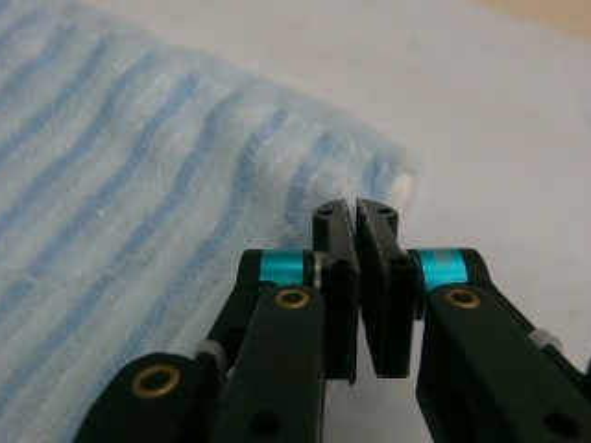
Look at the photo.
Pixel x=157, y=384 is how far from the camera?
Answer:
2 inches
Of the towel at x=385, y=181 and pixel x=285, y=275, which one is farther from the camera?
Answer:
the towel at x=385, y=181
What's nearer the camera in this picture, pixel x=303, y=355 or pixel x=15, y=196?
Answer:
pixel x=303, y=355
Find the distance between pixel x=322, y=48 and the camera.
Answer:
6 inches
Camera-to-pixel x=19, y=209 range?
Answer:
5 inches
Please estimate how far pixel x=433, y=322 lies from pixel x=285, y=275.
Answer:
1 inch
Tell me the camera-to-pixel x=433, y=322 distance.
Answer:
3 inches
